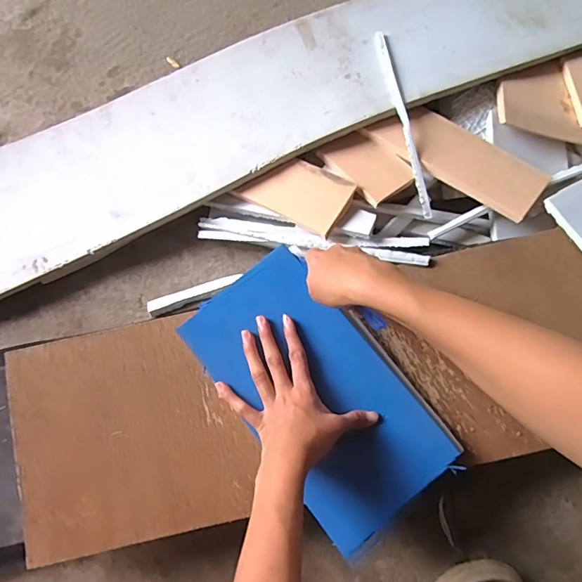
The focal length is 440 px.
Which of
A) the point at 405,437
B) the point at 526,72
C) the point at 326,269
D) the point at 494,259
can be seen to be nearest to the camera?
the point at 326,269

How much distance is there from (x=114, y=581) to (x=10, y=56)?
733mm

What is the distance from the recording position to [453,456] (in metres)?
0.440

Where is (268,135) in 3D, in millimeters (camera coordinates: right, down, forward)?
(-28, -196, 558)

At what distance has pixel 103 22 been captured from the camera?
67.3 centimetres

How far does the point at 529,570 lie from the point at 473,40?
66.3cm

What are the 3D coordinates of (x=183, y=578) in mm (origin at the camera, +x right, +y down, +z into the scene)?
(-122, 325, 501)

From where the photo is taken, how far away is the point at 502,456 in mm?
458

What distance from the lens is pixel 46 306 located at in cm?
57.9

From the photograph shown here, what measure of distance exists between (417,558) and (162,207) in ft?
1.678

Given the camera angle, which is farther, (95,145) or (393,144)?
(95,145)

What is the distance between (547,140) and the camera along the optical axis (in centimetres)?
55.7

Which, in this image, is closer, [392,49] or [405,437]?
[405,437]

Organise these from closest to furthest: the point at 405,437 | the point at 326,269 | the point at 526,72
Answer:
the point at 326,269 < the point at 405,437 < the point at 526,72

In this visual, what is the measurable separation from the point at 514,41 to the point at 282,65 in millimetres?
316

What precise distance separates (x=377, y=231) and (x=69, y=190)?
40.7 centimetres

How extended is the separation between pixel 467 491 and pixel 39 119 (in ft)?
2.474

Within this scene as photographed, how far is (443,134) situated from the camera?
551mm

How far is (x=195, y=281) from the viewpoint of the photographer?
1.908ft

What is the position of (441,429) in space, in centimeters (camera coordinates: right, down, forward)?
(15.3, 14.1, 44.9)

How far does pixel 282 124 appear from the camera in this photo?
22.08 inches

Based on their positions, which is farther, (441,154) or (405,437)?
(441,154)

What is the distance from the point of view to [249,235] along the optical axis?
0.551m
